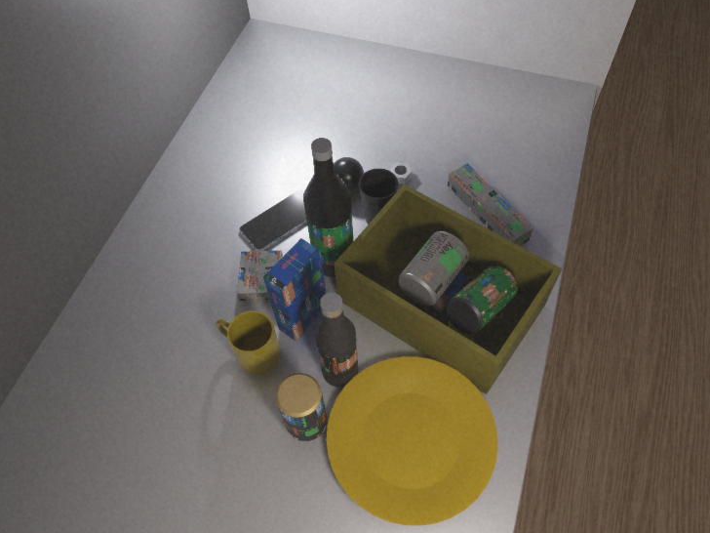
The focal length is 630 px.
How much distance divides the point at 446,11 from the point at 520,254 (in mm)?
625

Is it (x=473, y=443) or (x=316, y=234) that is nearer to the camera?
(x=473, y=443)

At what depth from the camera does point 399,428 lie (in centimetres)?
98.4

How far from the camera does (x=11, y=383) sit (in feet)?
3.408

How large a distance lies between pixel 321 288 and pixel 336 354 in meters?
0.159

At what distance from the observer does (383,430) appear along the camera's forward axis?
38.66 inches

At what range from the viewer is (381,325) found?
1075 mm

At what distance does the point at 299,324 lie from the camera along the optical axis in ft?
3.449

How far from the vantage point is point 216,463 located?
38.10 inches

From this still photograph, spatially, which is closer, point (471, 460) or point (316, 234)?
point (471, 460)

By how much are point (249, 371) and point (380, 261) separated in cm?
30.8

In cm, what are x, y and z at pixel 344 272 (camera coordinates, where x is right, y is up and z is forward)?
(-1.6, -1.0, 101.3)

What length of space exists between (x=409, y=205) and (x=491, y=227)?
171 mm

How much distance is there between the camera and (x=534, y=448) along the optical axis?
1.594 m

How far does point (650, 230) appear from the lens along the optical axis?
1.937m

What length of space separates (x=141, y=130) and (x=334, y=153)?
376 millimetres

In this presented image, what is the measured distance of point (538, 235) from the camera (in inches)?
46.19

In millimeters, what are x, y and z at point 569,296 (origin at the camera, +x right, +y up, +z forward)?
(619, -86, 1824)

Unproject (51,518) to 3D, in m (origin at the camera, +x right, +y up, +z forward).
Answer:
(-0.449, -0.372, 0.932)

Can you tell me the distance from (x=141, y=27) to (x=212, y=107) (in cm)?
26.6
